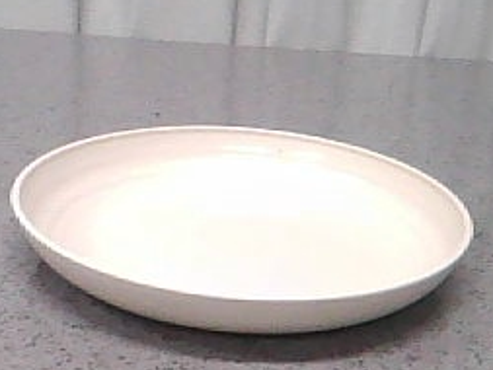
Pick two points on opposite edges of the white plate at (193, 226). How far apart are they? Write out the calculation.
True size ≈ 18.4 cm
Edges: (17, 214), (466, 246)
Apparent size = √((466 − 17)² + (246 − 214)²) = 450 px
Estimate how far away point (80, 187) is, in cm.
45.2
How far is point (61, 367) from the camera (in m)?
0.34
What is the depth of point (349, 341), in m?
0.37
